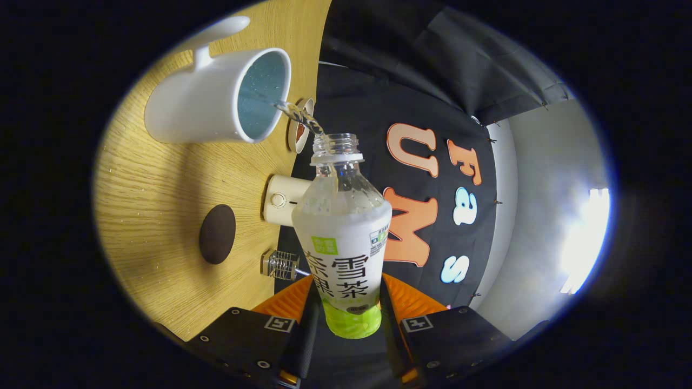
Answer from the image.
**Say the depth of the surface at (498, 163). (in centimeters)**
Its depth is about 114 cm.

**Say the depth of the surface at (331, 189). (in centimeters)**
Its depth is about 9 cm.

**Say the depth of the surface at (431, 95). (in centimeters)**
Its depth is about 91 cm.

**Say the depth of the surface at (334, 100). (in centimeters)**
Its depth is about 75 cm.

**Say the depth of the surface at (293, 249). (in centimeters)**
Its depth is about 60 cm.

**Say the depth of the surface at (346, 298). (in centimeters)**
Its depth is about 11 cm.

